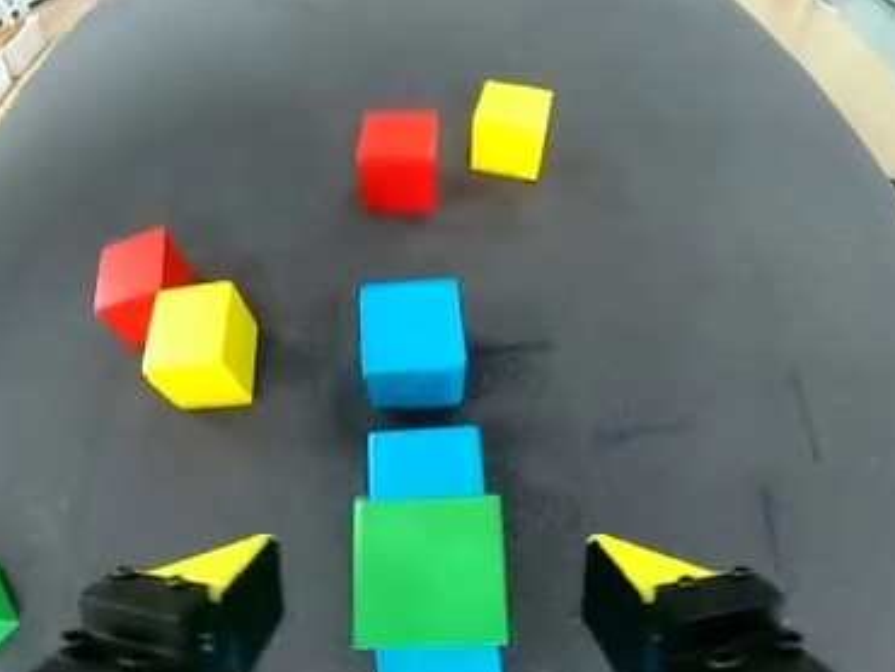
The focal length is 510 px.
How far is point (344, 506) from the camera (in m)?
0.155
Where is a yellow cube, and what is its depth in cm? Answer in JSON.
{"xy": [201, 344], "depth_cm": 14.6}
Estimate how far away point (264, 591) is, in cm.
9.7
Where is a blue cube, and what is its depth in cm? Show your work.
Location: (412, 320)
Endpoints: (360, 347), (464, 342)
Apparent size = sqrt((464 - 360)^2 + (347 - 342)^2) = 104 px
Physical size: about 3.0 cm
Distance from the camera = focal length * physical size / apparent size = 510 * 3.0 / 104 = 14.7 cm
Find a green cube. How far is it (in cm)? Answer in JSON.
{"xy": [426, 554], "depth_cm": 9.3}
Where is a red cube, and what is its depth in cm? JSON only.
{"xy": [141, 264], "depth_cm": 16.0}
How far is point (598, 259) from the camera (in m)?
0.198
